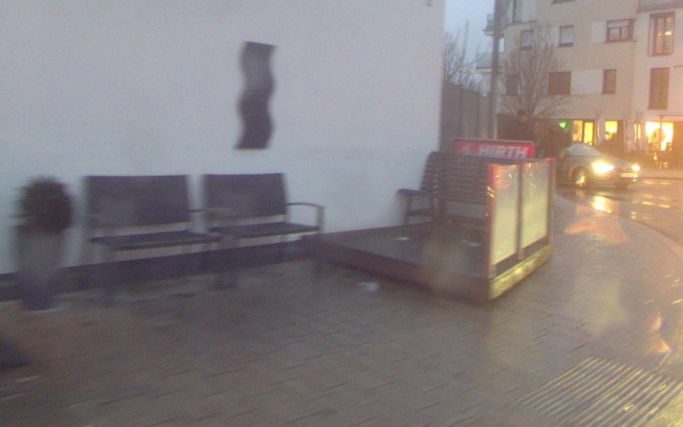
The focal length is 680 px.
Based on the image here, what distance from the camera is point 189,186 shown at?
6016 millimetres

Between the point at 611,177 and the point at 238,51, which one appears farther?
the point at 611,177

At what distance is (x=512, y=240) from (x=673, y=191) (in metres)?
15.6

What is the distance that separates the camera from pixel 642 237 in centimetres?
944

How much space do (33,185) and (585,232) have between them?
7.40 meters

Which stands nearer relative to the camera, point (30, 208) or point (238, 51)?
point (30, 208)

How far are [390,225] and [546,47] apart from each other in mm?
45180

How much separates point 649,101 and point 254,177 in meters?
43.2

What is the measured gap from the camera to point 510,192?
246 inches

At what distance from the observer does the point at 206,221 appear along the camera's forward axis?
627cm

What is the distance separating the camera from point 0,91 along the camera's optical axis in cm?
471

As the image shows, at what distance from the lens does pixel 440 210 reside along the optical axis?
8482 millimetres

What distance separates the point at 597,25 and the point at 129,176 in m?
46.2

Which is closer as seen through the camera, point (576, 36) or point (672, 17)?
point (672, 17)

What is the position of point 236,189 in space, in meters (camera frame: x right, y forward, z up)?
(-1.00, 6.42, 0.22)

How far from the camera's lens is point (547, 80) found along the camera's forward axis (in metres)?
49.6

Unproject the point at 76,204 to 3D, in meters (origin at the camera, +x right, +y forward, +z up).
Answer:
(-2.13, 5.29, 0.06)

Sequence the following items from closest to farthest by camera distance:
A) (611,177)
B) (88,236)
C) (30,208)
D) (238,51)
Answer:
(30,208) < (88,236) < (238,51) < (611,177)

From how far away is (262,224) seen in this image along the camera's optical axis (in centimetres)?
664

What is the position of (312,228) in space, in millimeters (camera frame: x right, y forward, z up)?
(-300, 6747, -136)

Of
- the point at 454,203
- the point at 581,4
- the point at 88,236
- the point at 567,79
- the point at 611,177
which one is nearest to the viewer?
the point at 88,236

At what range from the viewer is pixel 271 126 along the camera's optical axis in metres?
6.83

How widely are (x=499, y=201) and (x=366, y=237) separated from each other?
193cm
